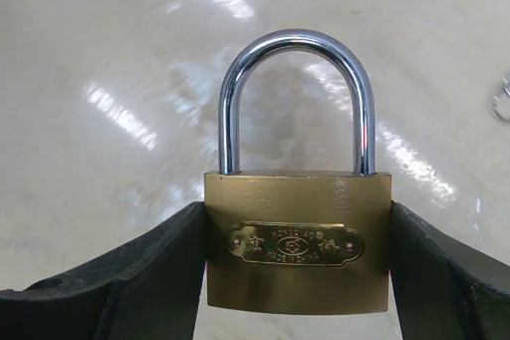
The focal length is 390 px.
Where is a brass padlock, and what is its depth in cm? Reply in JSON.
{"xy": [299, 238], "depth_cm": 13.3}
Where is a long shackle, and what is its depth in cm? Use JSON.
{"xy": [290, 39], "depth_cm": 13.4}
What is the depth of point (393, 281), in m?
0.13
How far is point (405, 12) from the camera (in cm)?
22.7
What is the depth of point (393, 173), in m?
0.24
